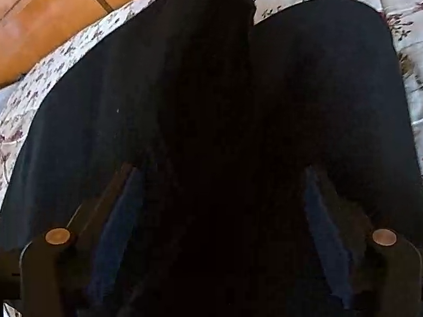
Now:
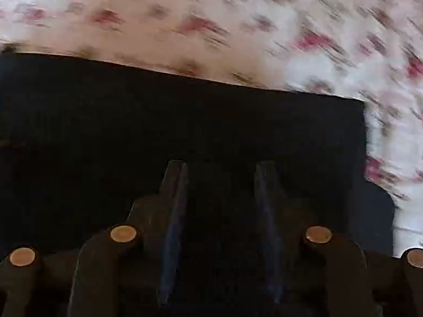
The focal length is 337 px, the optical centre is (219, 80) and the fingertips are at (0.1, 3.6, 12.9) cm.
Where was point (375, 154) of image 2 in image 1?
[379, 8]
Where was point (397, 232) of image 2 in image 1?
[413, 47]
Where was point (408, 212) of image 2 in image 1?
[417, 31]
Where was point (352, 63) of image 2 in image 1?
out of view
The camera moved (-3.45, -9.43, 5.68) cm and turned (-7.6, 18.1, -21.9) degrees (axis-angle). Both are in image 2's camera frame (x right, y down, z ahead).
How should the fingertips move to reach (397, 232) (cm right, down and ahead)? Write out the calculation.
Same point in image 1: (413, 47)
Lens distortion: too large to triangulate
Estimated depth: about 15.1 cm
Right of the camera: about 9.7 cm
Down from the camera: about 8.3 cm
From the fingertips = (right, down, depth) - fingertips = (9.7, 8.3, 15.1) - (0.1, 3.6, 12.9) = (9.6, 4.7, 2.2) cm
Between the fingers? no
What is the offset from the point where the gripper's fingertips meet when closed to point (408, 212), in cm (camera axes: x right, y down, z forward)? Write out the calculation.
Same point in image 1: (417, 31)
Lens distortion: too large to triangulate
Estimated depth: about 15.8 cm
Right of the camera: about 10.7 cm
Down from the camera: about 7.5 cm
From the fingertips = (right, down, depth) - fingertips = (10.7, 7.5, 15.8) - (0.1, 3.6, 12.9) = (10.6, 3.9, 2.9) cm
Between the fingers? no
